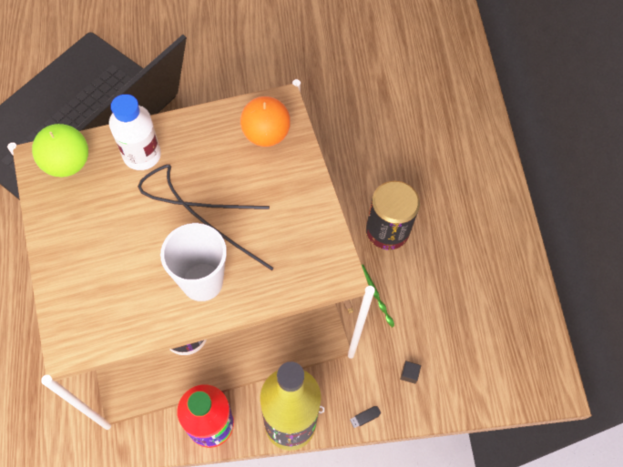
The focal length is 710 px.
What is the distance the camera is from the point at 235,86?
1.302 meters

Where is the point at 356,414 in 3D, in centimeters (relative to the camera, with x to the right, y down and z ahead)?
(6.8, 27.1, 105.5)

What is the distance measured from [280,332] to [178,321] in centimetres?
30.4

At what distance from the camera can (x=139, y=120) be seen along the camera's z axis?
0.822 meters

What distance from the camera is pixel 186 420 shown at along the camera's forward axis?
931mm

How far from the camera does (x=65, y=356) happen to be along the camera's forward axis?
0.790 metres

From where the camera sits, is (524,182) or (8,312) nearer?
(8,312)

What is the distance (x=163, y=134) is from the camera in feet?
3.007

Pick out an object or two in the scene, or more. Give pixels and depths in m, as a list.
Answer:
- bottle (134,133): 0.825 m
- cube (410,372): 1.059 m
- cup (195,260): 0.828 m

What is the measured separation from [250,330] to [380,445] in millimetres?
983

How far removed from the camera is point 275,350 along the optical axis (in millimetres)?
1080

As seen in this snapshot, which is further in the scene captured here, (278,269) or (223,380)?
(223,380)

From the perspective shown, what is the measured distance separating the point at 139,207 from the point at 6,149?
0.478 metres

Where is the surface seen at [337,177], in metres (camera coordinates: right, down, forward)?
(0.045, -0.098, 1.227)

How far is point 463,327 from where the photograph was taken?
1.117 m

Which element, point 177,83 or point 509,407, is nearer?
point 509,407

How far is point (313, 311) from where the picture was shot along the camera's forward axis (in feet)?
3.635

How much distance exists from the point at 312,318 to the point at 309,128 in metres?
0.323
